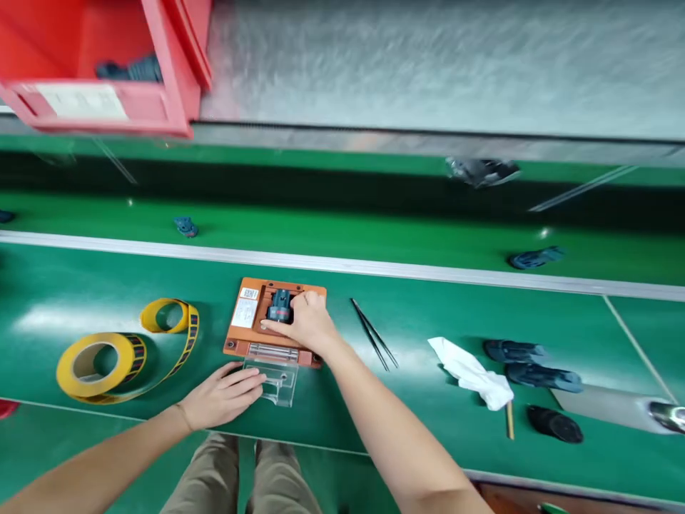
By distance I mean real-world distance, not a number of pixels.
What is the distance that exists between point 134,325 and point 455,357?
25.39 inches

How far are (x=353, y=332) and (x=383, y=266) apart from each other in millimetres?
198

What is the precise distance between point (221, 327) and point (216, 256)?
0.670 ft

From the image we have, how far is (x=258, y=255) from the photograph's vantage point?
50.4 centimetres

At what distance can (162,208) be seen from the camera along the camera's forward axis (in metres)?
0.922

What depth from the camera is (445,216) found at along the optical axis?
1.388m

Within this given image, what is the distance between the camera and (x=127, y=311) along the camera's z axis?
0.369 meters

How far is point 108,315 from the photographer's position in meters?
0.353

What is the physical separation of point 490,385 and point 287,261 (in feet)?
1.506

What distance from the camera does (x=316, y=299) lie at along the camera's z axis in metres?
0.423

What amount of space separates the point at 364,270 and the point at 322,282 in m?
0.097

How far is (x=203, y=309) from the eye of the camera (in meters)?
0.425

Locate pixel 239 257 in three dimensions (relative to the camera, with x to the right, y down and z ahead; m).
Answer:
(-0.227, 0.003, 0.478)

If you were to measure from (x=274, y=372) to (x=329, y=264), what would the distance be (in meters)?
0.301

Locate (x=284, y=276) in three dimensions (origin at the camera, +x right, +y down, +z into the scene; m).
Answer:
(-0.124, 0.059, 0.495)

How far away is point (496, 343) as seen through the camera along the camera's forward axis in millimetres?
561

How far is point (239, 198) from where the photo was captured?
3.469 feet

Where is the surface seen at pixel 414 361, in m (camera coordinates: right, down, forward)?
(0.126, 0.269, 0.527)
